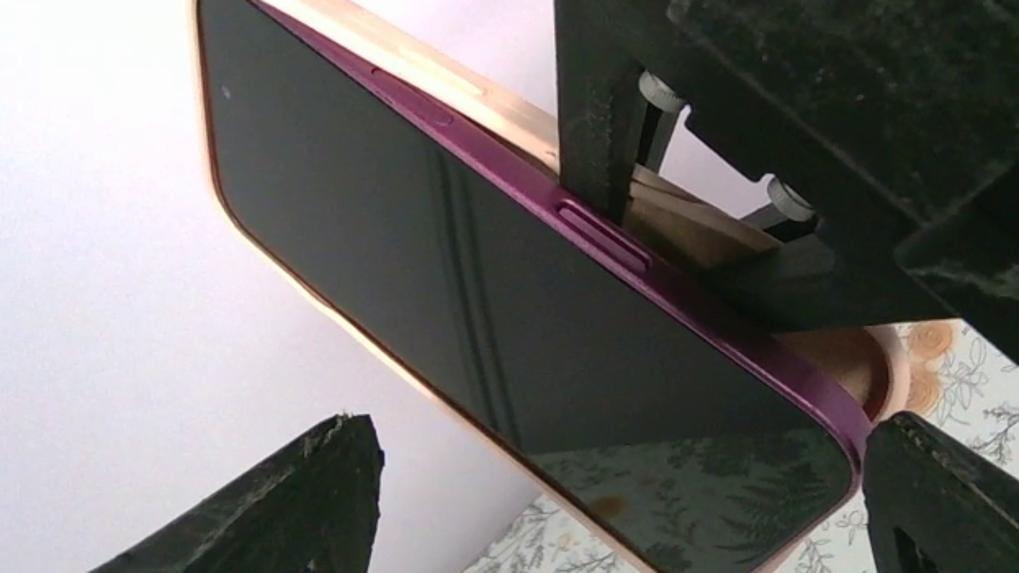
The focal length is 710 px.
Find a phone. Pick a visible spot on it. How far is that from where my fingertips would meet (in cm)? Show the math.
Where the fingertips would meet: at (620, 454), depth ≈ 9.5 cm
Phone: at (663, 416), depth ≈ 11.7 cm
Forward = object depth - fingertip depth = 11.7 - 9.5 = 2.2 cm
Right of the fingertips ≈ 0.8 cm
Down from the fingertips ≈ 0.2 cm
Distance = √(forward² + right² + down²) = √(2.2² + 0.8² + 0.2²) = 2.3 cm
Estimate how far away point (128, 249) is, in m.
0.36
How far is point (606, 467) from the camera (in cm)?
13.4
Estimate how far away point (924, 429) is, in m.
0.08
